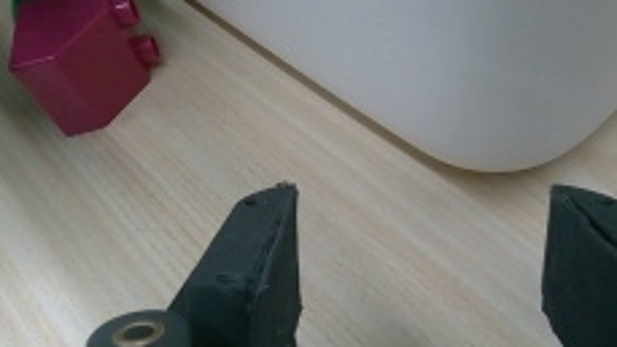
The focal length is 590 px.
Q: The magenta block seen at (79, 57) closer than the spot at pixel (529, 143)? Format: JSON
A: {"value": false}
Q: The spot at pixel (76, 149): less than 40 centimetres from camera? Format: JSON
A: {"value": true}
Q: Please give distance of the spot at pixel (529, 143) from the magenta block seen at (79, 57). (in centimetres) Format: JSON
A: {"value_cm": 13.2}
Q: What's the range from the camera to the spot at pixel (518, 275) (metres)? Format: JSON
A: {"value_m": 0.142}
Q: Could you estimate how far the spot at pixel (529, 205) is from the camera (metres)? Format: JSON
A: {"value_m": 0.152}
